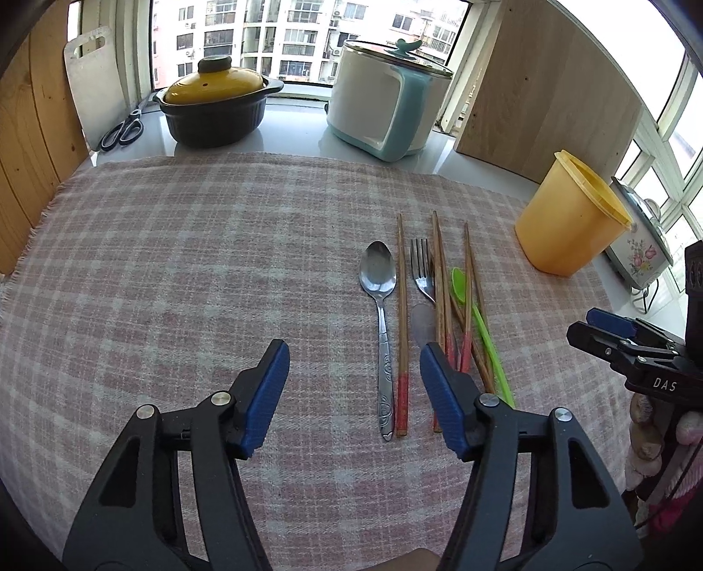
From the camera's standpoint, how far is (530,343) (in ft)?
0.773

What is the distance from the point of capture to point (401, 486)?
14.5cm

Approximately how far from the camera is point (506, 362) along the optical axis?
0.218m

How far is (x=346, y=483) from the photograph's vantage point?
0.462ft

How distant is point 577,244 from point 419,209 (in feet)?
0.694

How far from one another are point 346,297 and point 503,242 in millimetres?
233

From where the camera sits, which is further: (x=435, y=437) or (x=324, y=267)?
(x=324, y=267)

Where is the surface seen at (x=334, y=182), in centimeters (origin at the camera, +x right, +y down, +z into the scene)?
(-2.2, -11.1, 30.3)

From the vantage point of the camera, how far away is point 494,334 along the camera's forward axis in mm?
233

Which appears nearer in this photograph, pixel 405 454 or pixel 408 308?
pixel 405 454

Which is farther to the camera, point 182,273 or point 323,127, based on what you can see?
point 323,127

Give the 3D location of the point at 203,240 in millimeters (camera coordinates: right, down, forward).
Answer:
(-137, -34, 221)

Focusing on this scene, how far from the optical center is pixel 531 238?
0.988ft

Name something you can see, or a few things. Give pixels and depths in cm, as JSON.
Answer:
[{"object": "steel fork", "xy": [422, 267], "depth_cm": 25.6}, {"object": "metal spoon", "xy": [378, 280], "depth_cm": 23.3}, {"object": "pink checked cloth", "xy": [184, 246], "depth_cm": 21.3}]

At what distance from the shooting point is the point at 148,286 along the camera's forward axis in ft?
0.600

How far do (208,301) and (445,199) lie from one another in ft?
0.997

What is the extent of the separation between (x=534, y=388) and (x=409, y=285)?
0.167m

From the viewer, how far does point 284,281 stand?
0.217m
